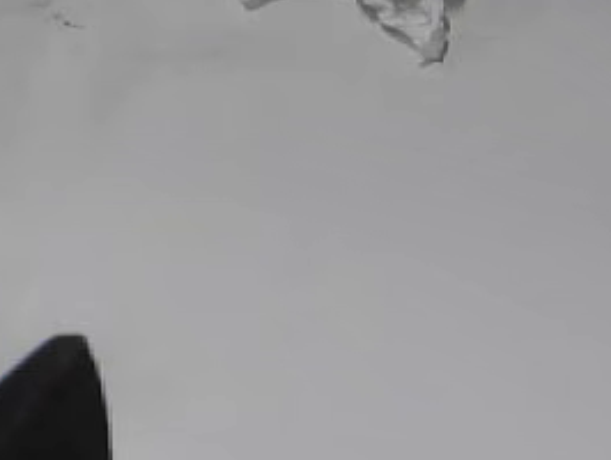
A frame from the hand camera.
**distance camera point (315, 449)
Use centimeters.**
33.6 centimetres

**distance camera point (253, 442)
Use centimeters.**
33.7 centimetres

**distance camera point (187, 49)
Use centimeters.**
43.8 centimetres

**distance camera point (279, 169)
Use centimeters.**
40.2 centimetres

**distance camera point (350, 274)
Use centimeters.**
37.4 centimetres

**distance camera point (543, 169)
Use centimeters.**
40.5 centimetres

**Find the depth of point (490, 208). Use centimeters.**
39.4 centimetres

